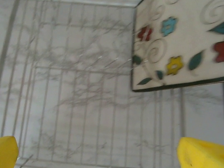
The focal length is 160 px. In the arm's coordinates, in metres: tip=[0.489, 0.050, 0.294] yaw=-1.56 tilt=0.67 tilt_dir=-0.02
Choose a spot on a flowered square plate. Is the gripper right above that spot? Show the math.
Flowered square plate: at (183, 39)
Where the gripper would land: (95, 127)
Error right in the picture ≈ 0.140 m
Error up in the picture ≈ 0.140 m
Picture right, in the arm's axes = (cos(yaw), sin(yaw)) = (cos(-1.56), sin(-1.56)) = (0.011, -1.000)
Picture up, in the arm's axes = (-sin(yaw), cos(yaw)) = (1.000, 0.011)
Move = error right × picture right + error up × picture up = 0.140 × (0.011, -1.000) + 0.140 × (1.000, 0.011) = (0.142, -0.138) m
Goal = tip + move = (0.489, 0.050) + (0.142, -0.138) = (0.631, -0.088) m
Distance to move = √(0.142² + (-0.138)²) = 0.198 m
Lined up (within 0.02 m)? 0.198 ≥ 0.02, so no
